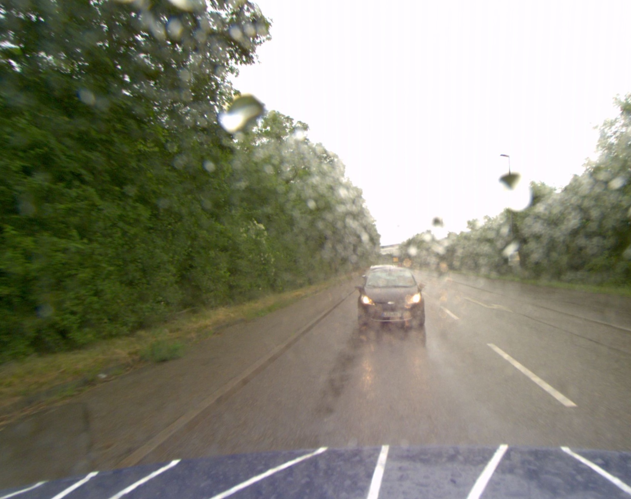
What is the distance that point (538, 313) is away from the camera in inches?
372

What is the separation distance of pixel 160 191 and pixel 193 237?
81.0 inches

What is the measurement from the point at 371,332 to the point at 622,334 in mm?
5543

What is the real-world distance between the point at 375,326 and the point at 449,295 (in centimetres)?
941

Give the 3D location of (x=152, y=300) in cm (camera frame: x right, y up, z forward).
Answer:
(-341, -115, 852)

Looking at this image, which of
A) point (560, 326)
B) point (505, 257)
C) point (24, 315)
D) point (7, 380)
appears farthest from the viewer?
point (505, 257)

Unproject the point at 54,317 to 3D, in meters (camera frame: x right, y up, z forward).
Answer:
(-3.84, -1.07, 6.21)

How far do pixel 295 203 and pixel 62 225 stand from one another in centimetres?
1815

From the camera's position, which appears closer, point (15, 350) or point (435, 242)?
point (15, 350)

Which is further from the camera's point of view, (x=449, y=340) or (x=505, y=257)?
(x=505, y=257)

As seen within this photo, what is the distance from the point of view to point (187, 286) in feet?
35.1

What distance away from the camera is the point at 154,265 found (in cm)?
842

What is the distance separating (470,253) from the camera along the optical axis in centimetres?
3998

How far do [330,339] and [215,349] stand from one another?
2.41 metres

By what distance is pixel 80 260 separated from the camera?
6405 millimetres

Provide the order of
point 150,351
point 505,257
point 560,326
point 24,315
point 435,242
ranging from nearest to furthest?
point 24,315 < point 150,351 < point 560,326 < point 505,257 < point 435,242

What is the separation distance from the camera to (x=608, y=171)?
11.8 meters

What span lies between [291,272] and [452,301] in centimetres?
922

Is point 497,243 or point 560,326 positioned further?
point 497,243

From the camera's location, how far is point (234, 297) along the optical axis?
499 inches

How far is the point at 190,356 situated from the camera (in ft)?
23.6

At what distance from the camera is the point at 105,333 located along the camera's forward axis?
27.0ft

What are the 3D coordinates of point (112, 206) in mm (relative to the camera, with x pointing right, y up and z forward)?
(-3785, 800, 7816)
